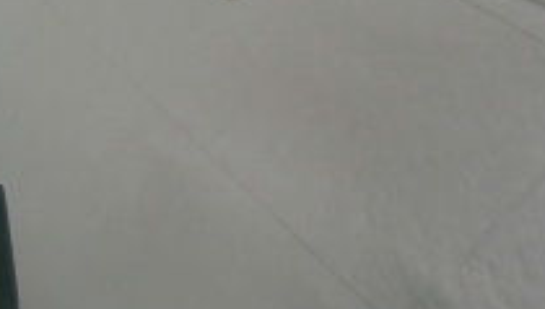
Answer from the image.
How much farther off is the point at 294,6 than the point at 294,222? Answer in a sentence. Answer: How much farther the point at 294,6 is than the point at 294,222 from the camera: 4.0 centimeters.
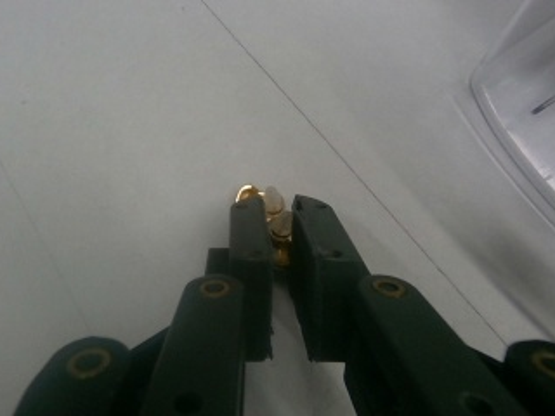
How much farther off is the point at 342,58 than the point at 354,307? Answer in a sentence. Answer: How much farther the point at 342,58 is than the point at 354,307 from the camera: 6.8 centimeters.
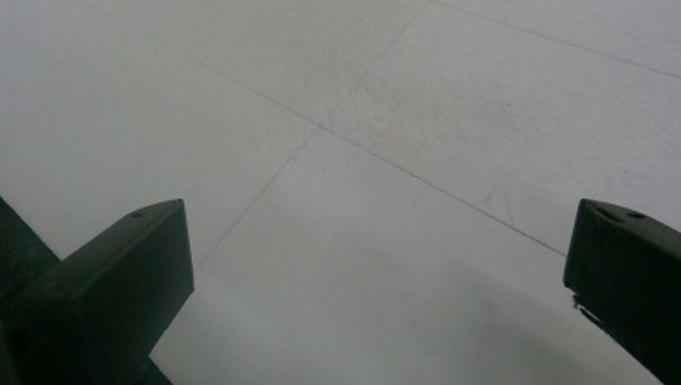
How much farther off is the point at 44,27 than the point at 384,33? Answer in a sentence. Answer: How much farther the point at 44,27 is than the point at 384,33 from the camera: 5.1 centimeters.
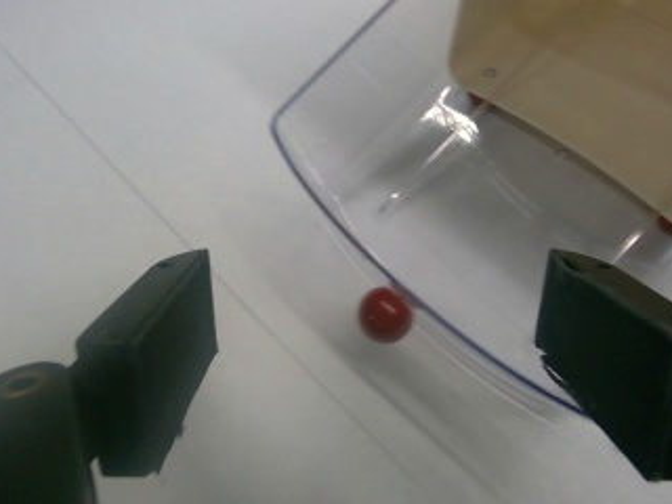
How much farther off is the point at 204,61 than the point at 593,349? Answer in a sentence. Answer: How much farther the point at 204,61 is than the point at 593,349 from the camera: 15.9 centimeters.
